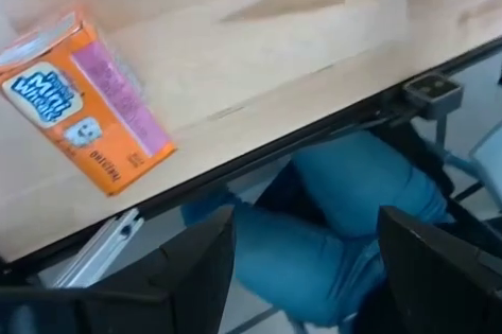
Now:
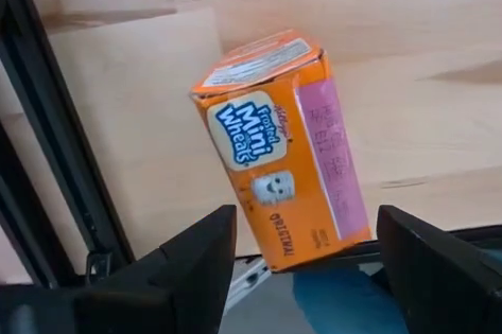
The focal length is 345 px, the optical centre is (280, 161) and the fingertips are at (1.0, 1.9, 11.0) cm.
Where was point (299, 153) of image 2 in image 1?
[93, 101]
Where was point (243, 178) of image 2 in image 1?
[56, 132]
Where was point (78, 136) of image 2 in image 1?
out of view
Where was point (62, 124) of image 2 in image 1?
out of view
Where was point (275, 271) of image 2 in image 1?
[113, 195]
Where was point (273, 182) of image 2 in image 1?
[82, 129]
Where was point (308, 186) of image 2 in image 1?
[110, 124]
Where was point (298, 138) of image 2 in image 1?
[88, 90]
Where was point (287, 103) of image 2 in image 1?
[68, 66]
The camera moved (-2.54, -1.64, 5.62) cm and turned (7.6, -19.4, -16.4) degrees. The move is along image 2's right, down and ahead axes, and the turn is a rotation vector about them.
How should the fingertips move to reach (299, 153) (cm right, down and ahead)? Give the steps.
In image 1: (93, 101)
Lens distortion: small
Without the rotation = (93, 101) rotated by (-7.6, 19.4, 16.4) degrees = (241, 122)
Disparity in x = 241 - 299 = -58 px
Pixels from centre = 241 - 280 = -39 px
Depth = (focal length · move right - pixels from centre · move ahead) / disparity = (345 · (-2.54) - (-39) · 5.62) / (-58) = (-876.3 - (-219.18)) / (-58) = -657.12 / (-58) = 11.3 cm
Right of the camera = (x - centre x) · depth / focal length = (299 - 280) · 11.3 / 345 = 0.6 cm
Down from the camera = (y - centre y) · depth / focal length = (153 - 161) · 11.3 / 345 = -0.3 cm
From the fingertips = (right, down, depth) - fingertips = (0.6, -0.3, 11.3) - (1.0, 1.9, 11.0) = (-0.4, -2.2, 0.3) cm
Between the fingers? no
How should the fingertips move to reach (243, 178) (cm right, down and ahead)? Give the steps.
In image 1: (56, 132)
Lens distortion: small
Without the rotation = (56, 132) rotated by (-7.6, 19.4, 16.4) degrees = (205, 140)
Disparity in x = 205 - 243 = -38 px
Pixels from centre = 205 - 280 = -75 px
Depth = (focal length · move right - pixels from centre · move ahead) / disparity = (345 · (-2.54) - (-75) · 5.62) / (-38) = (-876.3 - (-421.5)) / (-38) = -454.8 / (-38) = 12.0 cm
Right of the camera = (x - centre x) · depth / focal length = (243 - 280) · 12.0 / 345 = -1.3 cm
Down from the camera = (y - centre y) · depth / focal length = (178 - 161) · 12.0 / 345 = 0.6 cm
From the fingertips = (right, down, depth) - fingertips = (-1.3, 0.6, 12.0) - (1.0, 1.9, 11.0) = (-2.3, -1.3, 1.0) cm
Between the fingers? maybe
